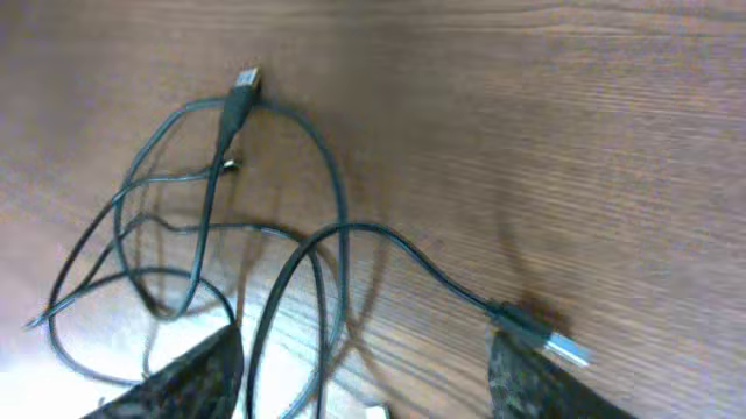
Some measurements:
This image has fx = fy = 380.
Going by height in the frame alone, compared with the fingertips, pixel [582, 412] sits lower.
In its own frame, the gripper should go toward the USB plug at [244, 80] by 7.0 cm to the left and 4.9 cm up.
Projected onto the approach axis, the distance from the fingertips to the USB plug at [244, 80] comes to 14.6 cm.
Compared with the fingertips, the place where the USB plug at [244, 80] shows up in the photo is higher.
